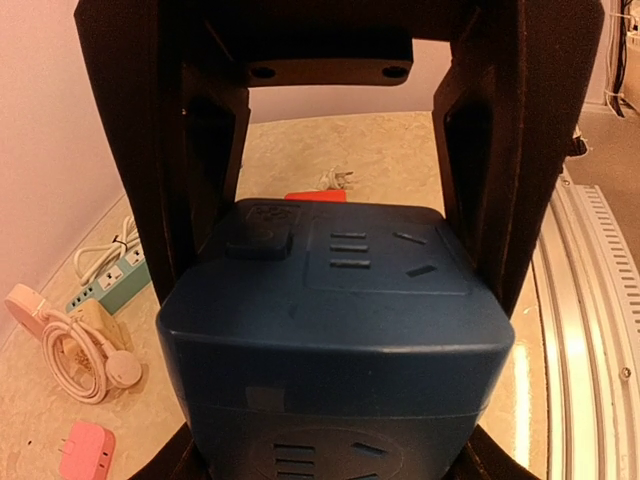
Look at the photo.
Am I, at my fingertips, closer than 64 centimeters to the teal power strip at (125,279)?
Answer:
yes
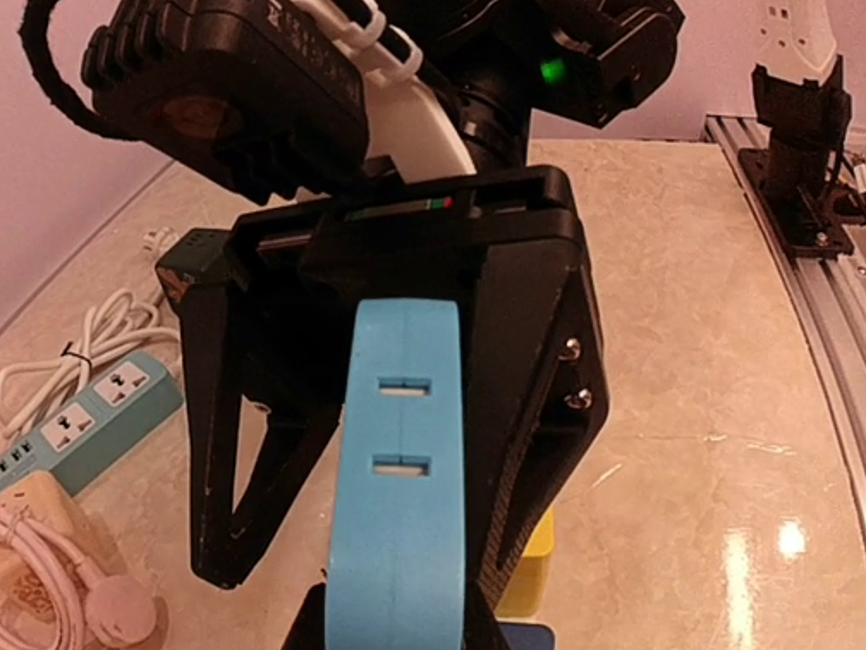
Am I, at my fingertips, closer than 70 centimeters to the teal power strip at (117,408)?
Answer:
yes
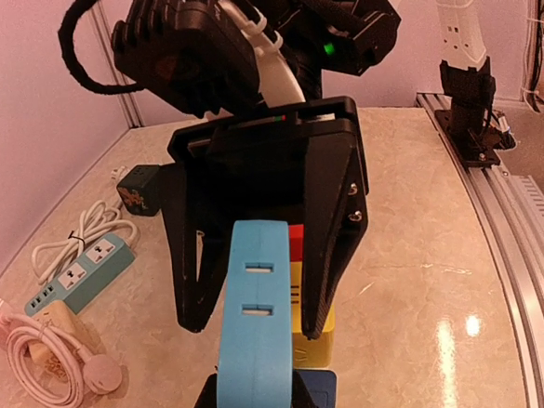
Am I, at my fingertips, closer than 90 centimeters to the black adapter at (138,188)?
Answer:
yes
